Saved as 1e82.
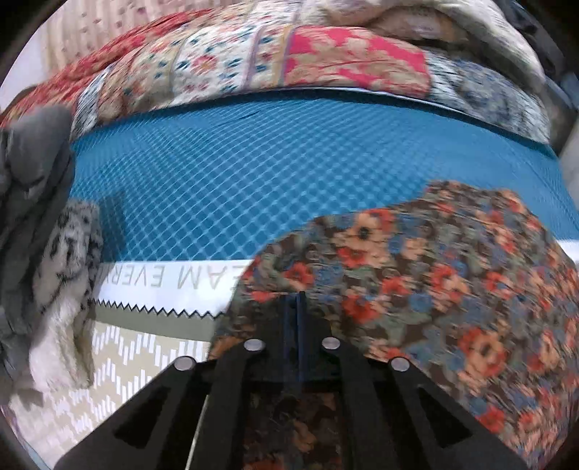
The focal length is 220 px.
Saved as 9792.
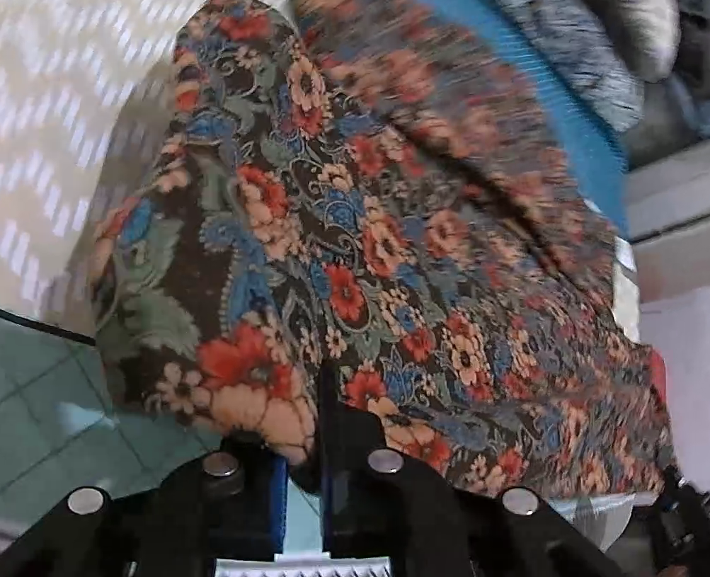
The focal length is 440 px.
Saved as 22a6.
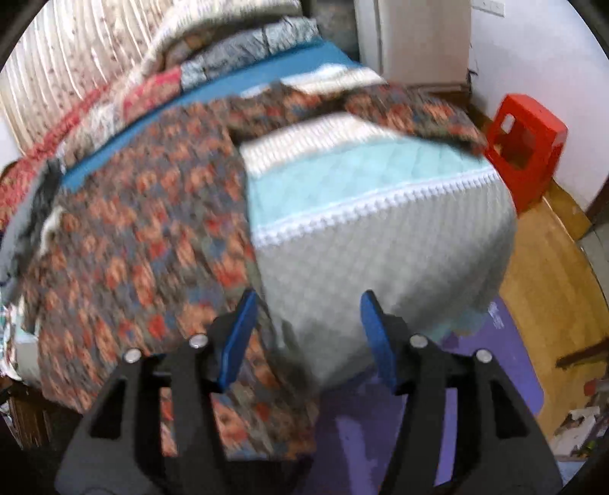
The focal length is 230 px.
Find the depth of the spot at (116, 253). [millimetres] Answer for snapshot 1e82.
206
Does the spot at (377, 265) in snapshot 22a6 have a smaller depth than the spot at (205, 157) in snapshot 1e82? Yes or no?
Yes.
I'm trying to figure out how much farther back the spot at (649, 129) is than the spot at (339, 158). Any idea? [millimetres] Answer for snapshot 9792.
600
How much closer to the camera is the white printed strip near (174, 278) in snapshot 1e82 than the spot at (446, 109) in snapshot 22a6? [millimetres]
39
